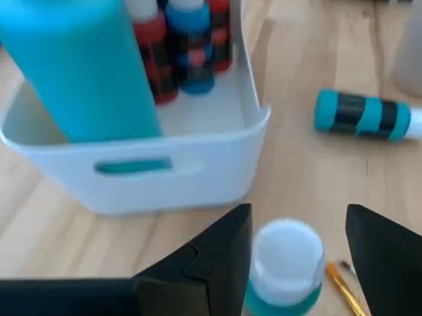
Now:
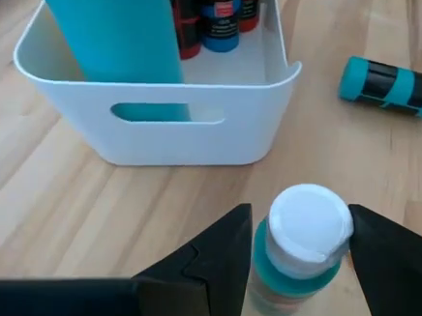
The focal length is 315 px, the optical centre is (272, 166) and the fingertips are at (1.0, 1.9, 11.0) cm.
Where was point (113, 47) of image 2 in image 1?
[92, 112]
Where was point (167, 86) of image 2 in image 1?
[146, 142]
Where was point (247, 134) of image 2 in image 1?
[226, 176]
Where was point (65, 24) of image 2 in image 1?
[46, 101]
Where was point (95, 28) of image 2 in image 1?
[74, 99]
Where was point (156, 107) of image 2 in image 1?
[137, 160]
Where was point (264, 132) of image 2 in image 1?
[243, 173]
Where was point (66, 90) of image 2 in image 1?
[50, 155]
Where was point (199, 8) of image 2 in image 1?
[174, 56]
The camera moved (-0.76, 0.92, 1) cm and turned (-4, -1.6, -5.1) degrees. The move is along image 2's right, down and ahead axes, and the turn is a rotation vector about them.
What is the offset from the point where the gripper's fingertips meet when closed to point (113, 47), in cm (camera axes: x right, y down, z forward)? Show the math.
Match in image 1: (92, 112)
Lens distortion: small
Without the rotation = (92, 112) rotated by (4, 1.6, 5.1) degrees = (107, 75)
Shift in y = 75 - 47 = 28 px
Pixels from centre = 75 - 166 = -91 px
Depth = (focal length * move down - pixels from centre * move ahead) / shift = (315 * 0.92 - (-91) * 1) / 28 = (289.8 - (-91)) / 28 = 380.8 / 28 = 13.6 cm
Right of the camera = (x - centre x) * depth / focal length = (113 - 272) * 13.6 / 315 = -6.9 cm
Down from the camera = (y - centre y) * depth / focal length = (47 - 166) * 13.6 / 315 = -5.1 cm
From the fingertips = (right, down, depth) - fingertips = (-6.9, -5.1, 13.6) - (1.0, 1.9, 11.0) = (-7.9, -7.0, 2.6) cm
If I closed now, would that point be between the fingertips? no
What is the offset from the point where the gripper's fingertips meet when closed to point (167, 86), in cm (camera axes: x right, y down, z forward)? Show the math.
Match in image 1: (146, 142)
Lens distortion: small
Without the rotation = (146, 142) rotated by (4, 1.6, 5.1) degrees = (159, 109)
Shift in y = 109 - 86 = 23 px
Pixels from centre = 109 - 166 = -57 px
Depth = (focal length * move down - pixels from centre * move ahead) / shift = (315 * 0.92 - (-57) * 1) / 23 = (289.8 - (-57)) / 23 = 346.8 / 23 = 15.1 cm
Right of the camera = (x - centre x) * depth / focal length = (167 - 272) * 15.1 / 315 = -5.0 cm
Down from the camera = (y - centre y) * depth / focal length = (86 - 166) * 15.1 / 315 = -3.8 cm
From the fingertips = (right, down, depth) - fingertips = (-5.0, -3.8, 15.1) - (1.0, 1.9, 11.0) = (-6.0, -5.7, 4.1) cm
If I closed now, would that point be between the fingertips? no
